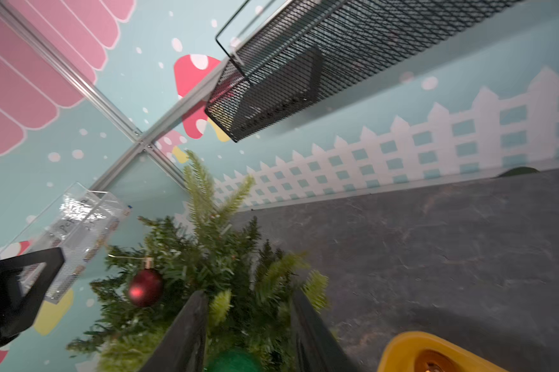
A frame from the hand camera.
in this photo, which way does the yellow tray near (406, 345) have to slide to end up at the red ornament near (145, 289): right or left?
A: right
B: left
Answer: B
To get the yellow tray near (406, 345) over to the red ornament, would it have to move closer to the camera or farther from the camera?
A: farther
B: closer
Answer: B
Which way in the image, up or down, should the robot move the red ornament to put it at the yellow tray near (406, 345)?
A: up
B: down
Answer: B
